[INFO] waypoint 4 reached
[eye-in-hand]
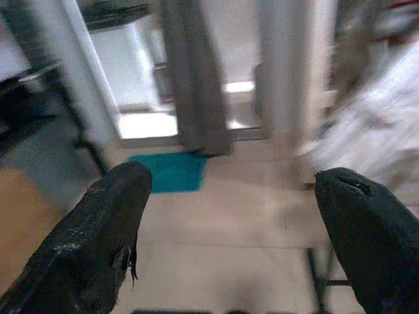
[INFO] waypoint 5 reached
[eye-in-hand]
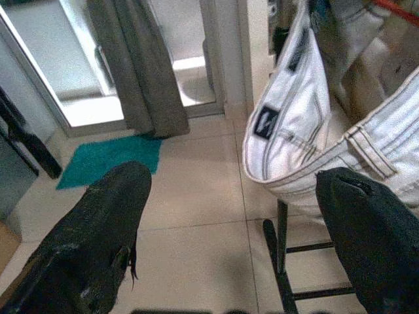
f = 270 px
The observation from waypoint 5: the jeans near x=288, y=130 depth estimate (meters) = 0.30
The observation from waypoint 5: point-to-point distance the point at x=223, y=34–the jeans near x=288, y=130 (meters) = 0.96
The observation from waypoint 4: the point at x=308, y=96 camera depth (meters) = 0.94
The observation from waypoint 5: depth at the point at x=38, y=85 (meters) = 1.33
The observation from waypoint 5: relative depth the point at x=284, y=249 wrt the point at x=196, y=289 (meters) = -0.12
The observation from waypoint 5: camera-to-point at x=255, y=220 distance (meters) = 0.95
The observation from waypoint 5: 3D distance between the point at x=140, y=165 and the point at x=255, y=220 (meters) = 0.90
